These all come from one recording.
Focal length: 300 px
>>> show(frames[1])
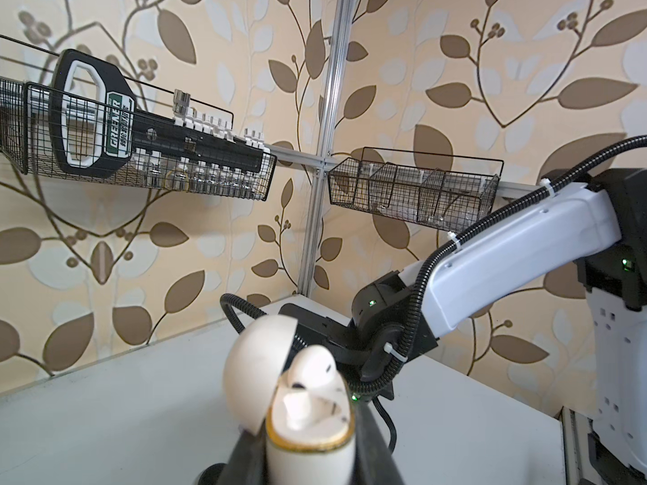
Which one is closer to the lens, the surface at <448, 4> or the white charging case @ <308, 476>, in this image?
the white charging case @ <308, 476>
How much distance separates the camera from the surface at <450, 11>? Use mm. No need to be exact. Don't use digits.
seven hundred forty-six millimetres
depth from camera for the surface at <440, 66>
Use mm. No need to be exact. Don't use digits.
seven hundred sixty-six millimetres
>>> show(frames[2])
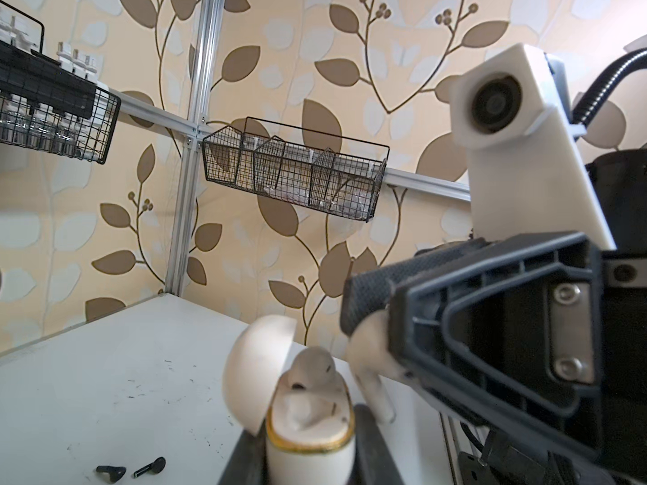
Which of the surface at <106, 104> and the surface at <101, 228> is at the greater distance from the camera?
the surface at <101, 228>
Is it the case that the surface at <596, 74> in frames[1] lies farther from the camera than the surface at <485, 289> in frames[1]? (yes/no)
yes
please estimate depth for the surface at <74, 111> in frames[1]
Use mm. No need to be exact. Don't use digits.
three hundred forty-one millimetres
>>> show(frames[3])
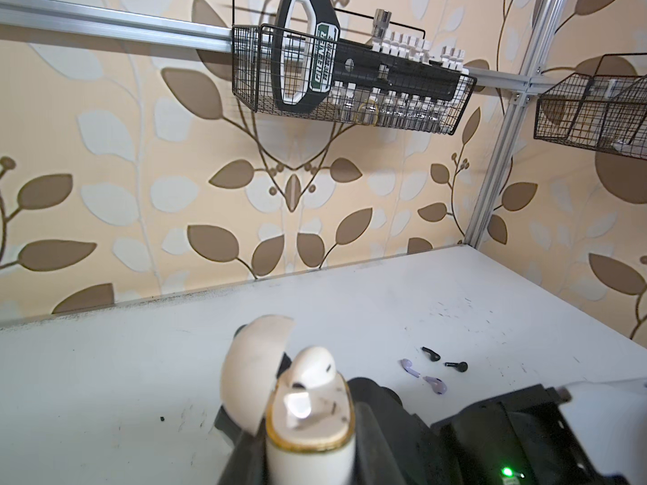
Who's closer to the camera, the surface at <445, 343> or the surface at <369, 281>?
the surface at <445, 343>
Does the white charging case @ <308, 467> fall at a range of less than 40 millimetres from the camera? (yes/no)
no
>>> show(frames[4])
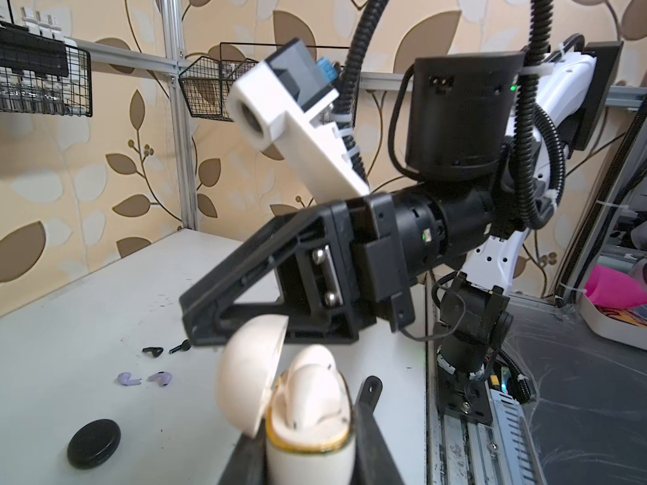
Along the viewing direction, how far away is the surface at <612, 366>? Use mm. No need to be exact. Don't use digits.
five hundred thirty-five millimetres
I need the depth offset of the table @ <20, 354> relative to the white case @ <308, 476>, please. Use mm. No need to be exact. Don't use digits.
three hundred sixty-six millimetres
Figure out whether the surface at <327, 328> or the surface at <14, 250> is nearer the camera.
the surface at <327, 328>
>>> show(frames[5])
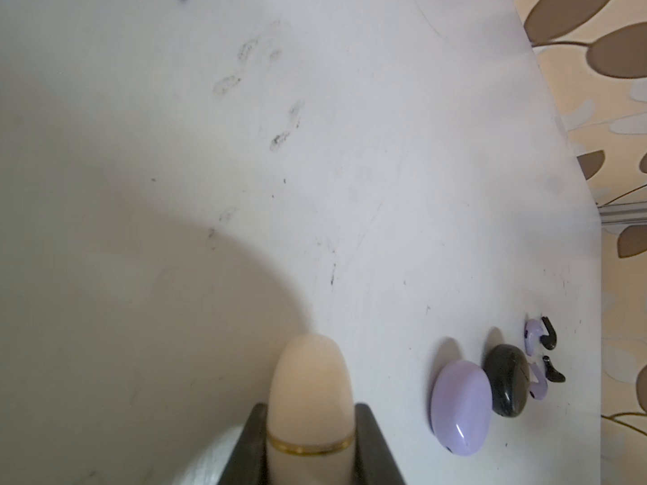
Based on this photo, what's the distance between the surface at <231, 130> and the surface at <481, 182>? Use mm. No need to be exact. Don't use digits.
two hundred twelve millimetres
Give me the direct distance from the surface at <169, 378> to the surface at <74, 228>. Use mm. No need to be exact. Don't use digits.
forty-five millimetres
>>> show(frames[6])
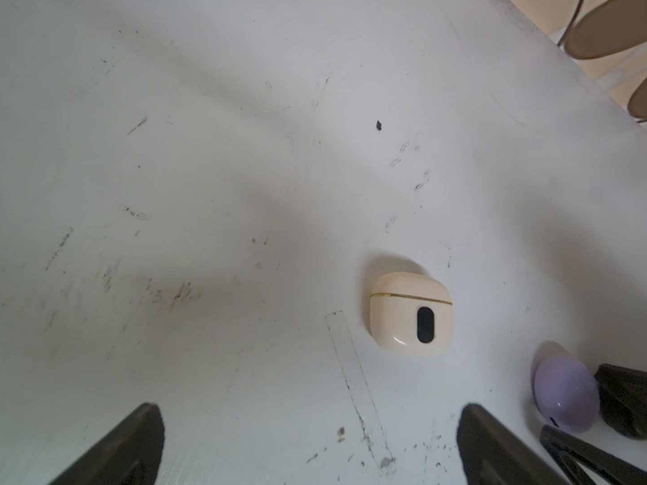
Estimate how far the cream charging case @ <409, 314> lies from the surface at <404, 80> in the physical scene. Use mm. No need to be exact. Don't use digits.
one hundred seventy-nine millimetres
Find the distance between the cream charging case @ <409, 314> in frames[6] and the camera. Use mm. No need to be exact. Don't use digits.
one hundred seventy-one millimetres
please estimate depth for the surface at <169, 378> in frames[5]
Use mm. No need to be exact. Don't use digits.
eighty-four millimetres
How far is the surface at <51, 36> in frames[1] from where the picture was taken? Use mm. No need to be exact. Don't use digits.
four hundred twenty-two millimetres
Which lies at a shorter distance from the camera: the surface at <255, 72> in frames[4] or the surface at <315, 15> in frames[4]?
the surface at <255, 72> in frames[4]
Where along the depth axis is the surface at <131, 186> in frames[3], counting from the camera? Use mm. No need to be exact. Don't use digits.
four hundred ninety-eight millimetres
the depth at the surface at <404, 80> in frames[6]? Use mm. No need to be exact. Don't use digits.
two hundred forty-nine millimetres
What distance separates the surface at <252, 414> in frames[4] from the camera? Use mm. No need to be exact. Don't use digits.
sixty-nine millimetres
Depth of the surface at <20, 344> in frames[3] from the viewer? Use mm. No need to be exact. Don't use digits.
four hundred thirty-eight millimetres
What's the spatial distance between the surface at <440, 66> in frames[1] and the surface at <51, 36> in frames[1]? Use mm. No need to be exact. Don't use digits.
seven hundred seventy millimetres
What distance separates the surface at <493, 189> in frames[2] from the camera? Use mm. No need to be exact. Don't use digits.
one hundred forty-two millimetres
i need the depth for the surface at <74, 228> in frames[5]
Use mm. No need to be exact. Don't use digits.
seventy-two millimetres
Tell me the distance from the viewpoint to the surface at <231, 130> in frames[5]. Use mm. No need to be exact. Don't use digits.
one hundred one millimetres
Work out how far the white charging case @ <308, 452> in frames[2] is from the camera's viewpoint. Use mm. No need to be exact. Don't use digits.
sixty-four millimetres
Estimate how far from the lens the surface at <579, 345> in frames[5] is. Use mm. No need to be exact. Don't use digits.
four hundred seventy-five millimetres
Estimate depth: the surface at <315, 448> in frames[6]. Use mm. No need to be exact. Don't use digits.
one hundred fifty-five millimetres
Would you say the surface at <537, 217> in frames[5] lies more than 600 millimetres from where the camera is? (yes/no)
no
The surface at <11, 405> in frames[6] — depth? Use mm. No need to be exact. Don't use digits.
one hundred twelve millimetres
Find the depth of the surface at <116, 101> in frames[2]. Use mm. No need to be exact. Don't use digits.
three hundred ninety millimetres
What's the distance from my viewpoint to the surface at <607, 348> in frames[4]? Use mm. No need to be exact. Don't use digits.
five hundred eighty-one millimetres
